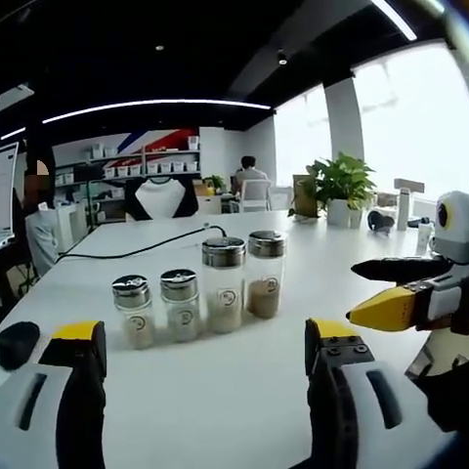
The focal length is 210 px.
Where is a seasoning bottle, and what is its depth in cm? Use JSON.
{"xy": [223, 253], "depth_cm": 23.2}
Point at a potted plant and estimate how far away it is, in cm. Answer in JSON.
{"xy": [344, 186], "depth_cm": 77.8}
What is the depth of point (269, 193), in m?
1.837
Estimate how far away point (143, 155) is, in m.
4.746
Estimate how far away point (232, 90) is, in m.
3.192
